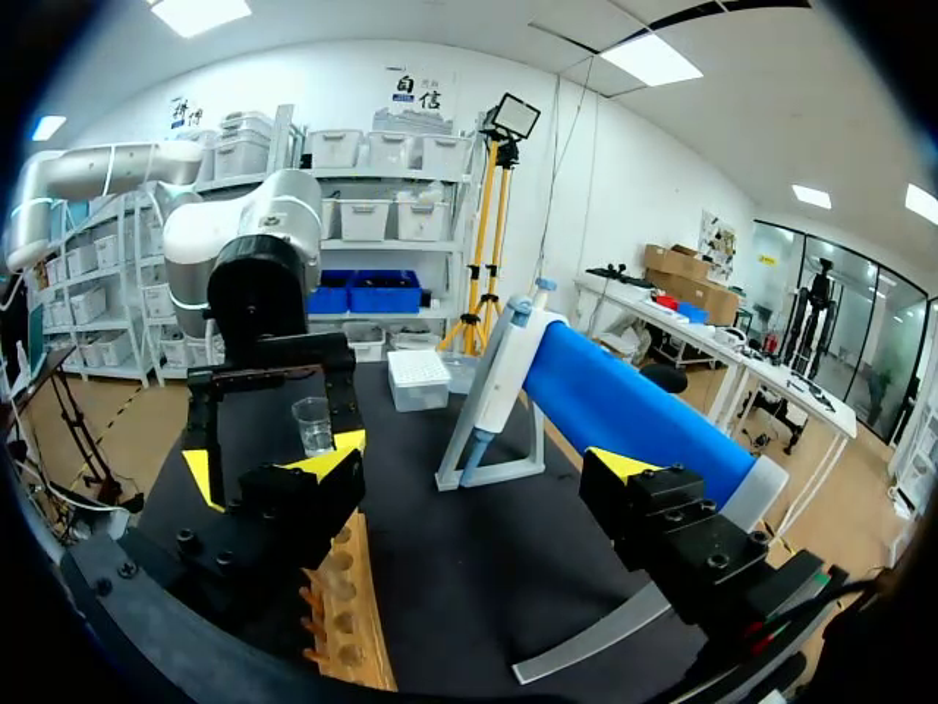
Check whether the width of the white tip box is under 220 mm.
Yes.
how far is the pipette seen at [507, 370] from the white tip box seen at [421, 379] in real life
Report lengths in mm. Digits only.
321
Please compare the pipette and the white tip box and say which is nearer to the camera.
pipette
